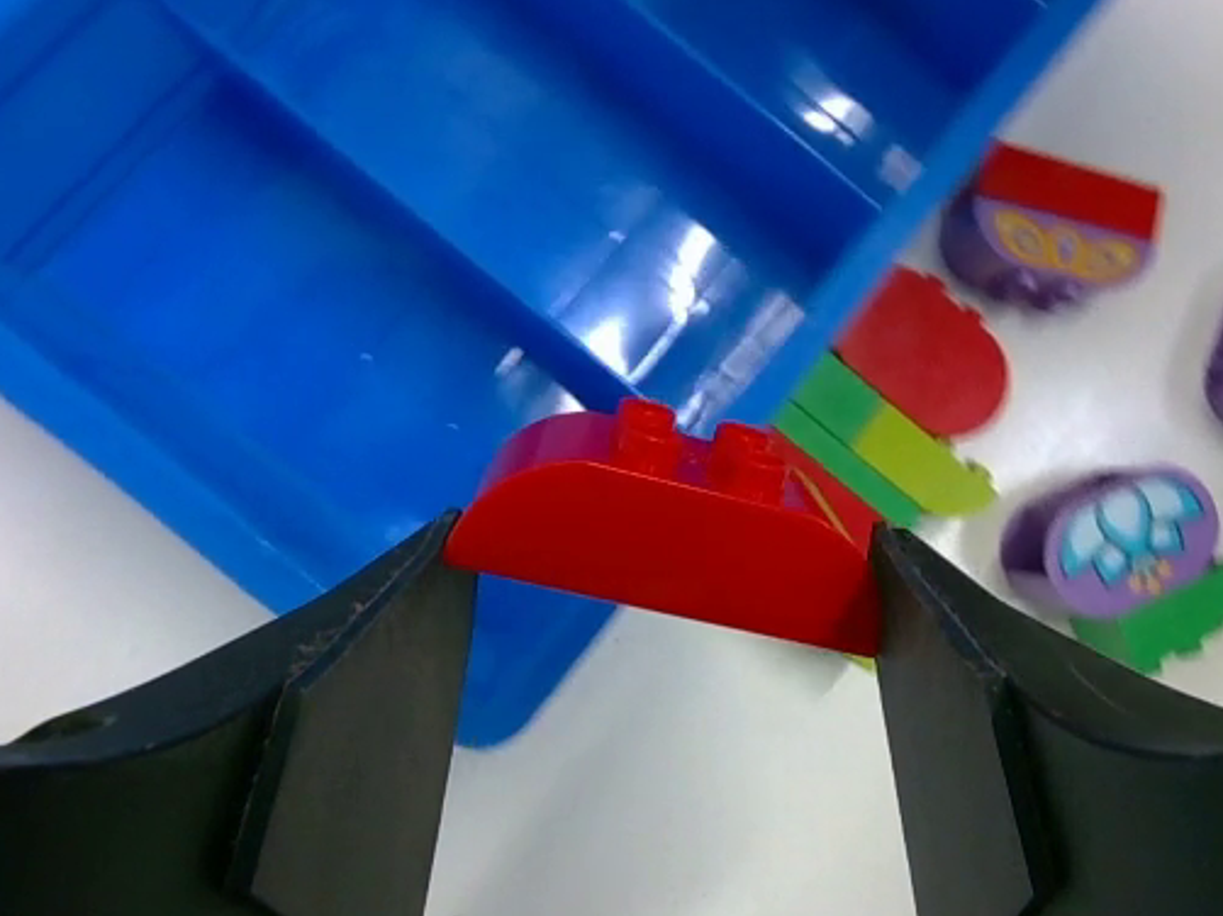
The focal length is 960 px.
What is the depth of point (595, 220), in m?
0.31
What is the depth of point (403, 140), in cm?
29.8
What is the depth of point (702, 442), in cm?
14.5
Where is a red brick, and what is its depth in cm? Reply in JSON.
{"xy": [659, 517], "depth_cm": 12.9}
